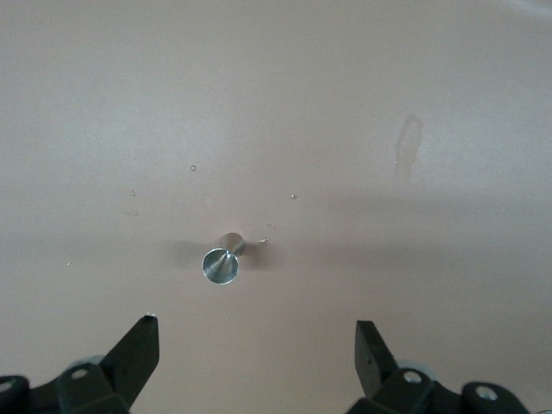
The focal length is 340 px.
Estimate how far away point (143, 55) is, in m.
0.51
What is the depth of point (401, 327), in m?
0.57
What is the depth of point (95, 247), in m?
0.55
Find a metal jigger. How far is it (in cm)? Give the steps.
Location: (221, 266)
Edges: (210, 251), (238, 264)
Apparent size = √((238 − 210)² + (264 − 251)²) = 31 px
Physical size ≈ 4.0 cm
Depth = focal length × physical size ÷ apparent size = 340 × 4.0 ÷ 31 = 43.9 cm
